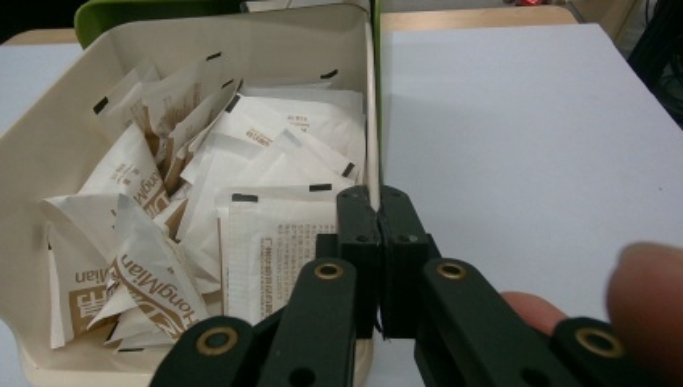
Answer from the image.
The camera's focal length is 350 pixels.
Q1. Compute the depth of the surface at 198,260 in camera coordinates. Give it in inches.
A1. 5.7 in from the camera.

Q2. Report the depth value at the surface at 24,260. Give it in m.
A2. It's roughly 0.131 m from the lens.

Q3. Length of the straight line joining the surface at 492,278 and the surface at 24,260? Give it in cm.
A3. It comes to 21.3 cm.

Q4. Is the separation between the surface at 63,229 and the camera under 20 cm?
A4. Yes

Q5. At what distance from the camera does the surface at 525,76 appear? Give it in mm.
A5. 310 mm from the camera.

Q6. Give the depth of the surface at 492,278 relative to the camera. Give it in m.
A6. Maybe 0.192 m.

